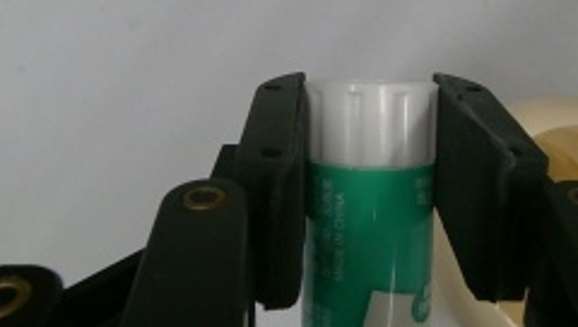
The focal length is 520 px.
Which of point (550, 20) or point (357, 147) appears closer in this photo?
point (357, 147)

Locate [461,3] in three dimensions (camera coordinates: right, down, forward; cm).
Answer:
(9.7, -9.0, 28.1)

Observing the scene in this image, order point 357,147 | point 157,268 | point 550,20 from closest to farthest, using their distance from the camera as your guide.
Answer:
point 157,268, point 357,147, point 550,20

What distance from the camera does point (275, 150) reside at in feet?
0.267

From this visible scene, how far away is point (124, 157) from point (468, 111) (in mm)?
235

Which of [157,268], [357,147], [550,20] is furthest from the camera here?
[550,20]

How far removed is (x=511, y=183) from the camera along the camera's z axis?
74 millimetres

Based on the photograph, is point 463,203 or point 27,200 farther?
point 27,200

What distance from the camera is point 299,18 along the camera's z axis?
285 millimetres

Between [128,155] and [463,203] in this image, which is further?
[128,155]

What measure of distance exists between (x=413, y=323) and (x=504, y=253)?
0.024 m

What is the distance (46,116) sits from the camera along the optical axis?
290 mm

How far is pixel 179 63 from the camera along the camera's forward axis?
0.943 feet

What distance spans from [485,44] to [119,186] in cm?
21.3

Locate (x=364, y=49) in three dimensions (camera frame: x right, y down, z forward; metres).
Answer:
(0.042, -0.063, 0.282)

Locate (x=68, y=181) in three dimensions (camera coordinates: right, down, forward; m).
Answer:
(-0.115, 0.009, 0.287)

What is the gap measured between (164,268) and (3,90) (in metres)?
0.272

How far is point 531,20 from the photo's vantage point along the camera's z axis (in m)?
0.278

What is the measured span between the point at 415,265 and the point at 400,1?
0.734 feet

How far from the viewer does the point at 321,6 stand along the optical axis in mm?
285

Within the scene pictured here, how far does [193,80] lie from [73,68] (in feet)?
0.216

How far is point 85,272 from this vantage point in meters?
0.284

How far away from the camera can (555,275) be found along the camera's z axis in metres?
0.070
